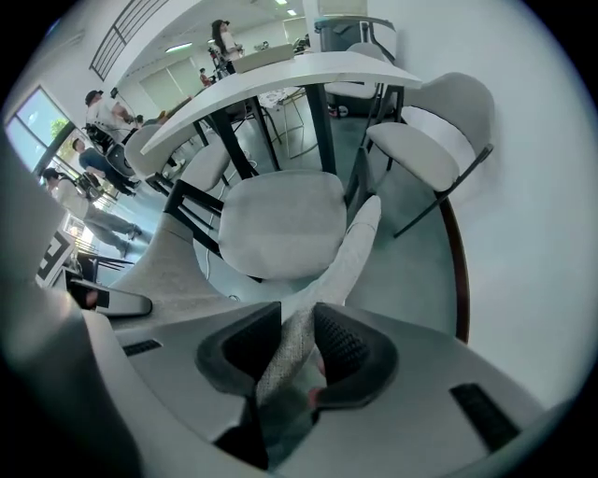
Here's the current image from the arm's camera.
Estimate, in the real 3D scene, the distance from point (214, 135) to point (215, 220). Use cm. That's roughly 158.4 cm.
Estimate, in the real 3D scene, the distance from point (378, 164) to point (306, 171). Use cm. That's roughly 82.5 cm.
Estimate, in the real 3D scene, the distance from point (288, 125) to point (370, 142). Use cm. That's roughly 110.2 cm.
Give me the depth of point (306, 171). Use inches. 18.2 in from the camera.
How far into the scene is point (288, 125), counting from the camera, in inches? Maybe 51.6 in.
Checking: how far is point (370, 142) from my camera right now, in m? 0.633 m, roughly.
